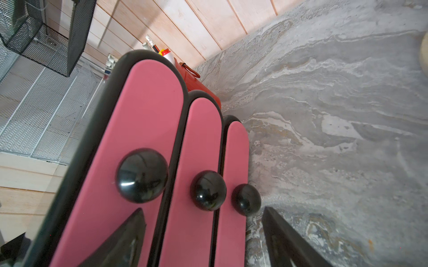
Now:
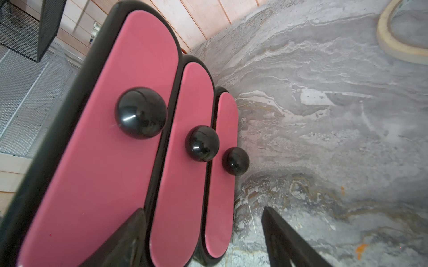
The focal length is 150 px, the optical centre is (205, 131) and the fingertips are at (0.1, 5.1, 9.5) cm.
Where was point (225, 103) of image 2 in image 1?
[234, 133]
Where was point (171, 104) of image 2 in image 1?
[175, 153]
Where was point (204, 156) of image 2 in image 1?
[211, 206]
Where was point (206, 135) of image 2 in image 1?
[211, 183]
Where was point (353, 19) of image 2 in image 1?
[389, 36]
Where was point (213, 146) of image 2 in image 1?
[220, 193]
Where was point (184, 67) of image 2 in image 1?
[189, 105]
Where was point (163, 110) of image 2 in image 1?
[164, 170]
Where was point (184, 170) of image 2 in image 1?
[190, 217]
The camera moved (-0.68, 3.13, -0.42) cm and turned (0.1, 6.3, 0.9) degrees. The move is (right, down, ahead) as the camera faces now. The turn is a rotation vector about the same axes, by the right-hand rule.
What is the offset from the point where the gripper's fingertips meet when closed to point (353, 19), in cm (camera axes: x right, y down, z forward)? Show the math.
In image 1: (389, 36)
Lens distortion: small, but non-square pixels can throw off triangulation
Depth by eye ≈ 17.8 cm
Right of the camera ≈ 17.8 cm
Down from the camera ≈ -12.5 cm
Offset = (right, down, depth) - fingertips = (17.8, -12.5, 17.8) - (0.1, 5.1, 9.5) = (17.7, -17.6, 8.3) cm
Would closing now pinch that exact spot? no
